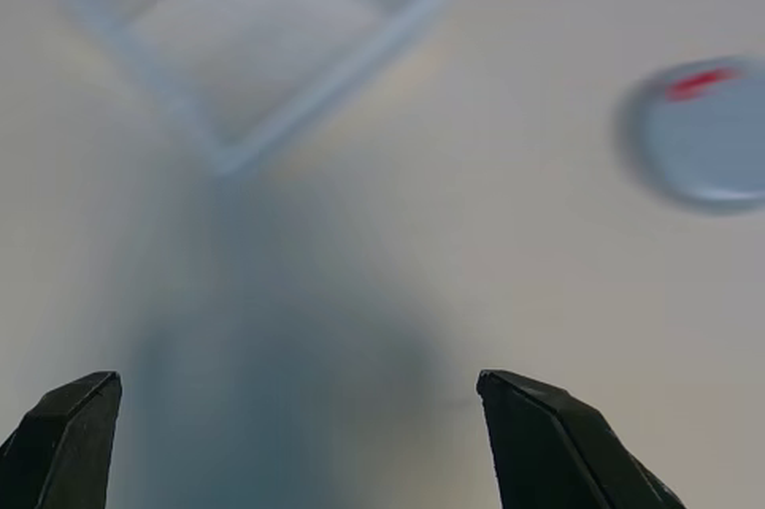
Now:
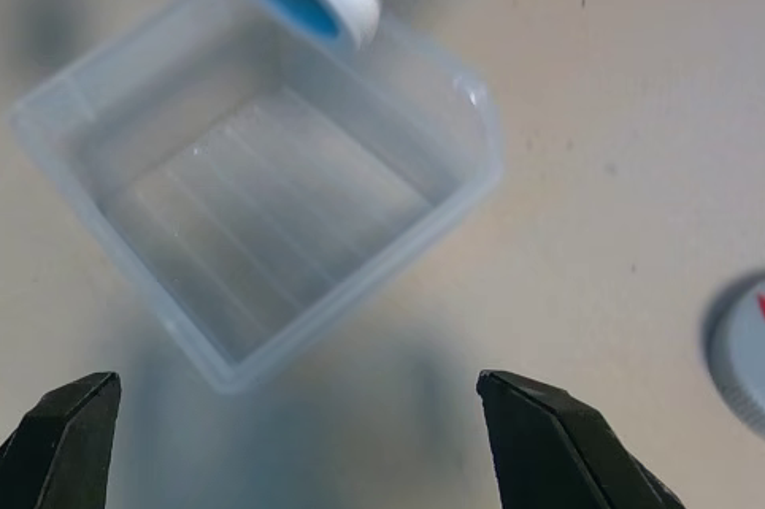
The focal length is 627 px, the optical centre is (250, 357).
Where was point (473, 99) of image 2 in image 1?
out of view
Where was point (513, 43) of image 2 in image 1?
out of view
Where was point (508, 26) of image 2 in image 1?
out of view
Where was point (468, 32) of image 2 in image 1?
out of view
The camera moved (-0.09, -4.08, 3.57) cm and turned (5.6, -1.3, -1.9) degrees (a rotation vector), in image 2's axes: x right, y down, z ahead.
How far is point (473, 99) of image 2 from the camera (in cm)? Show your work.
In image 1: out of view, so can't triangulate
Depth ≈ 19.8 cm
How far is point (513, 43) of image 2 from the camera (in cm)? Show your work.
In image 1: out of view, so can't triangulate
Depth ≈ 21.1 cm
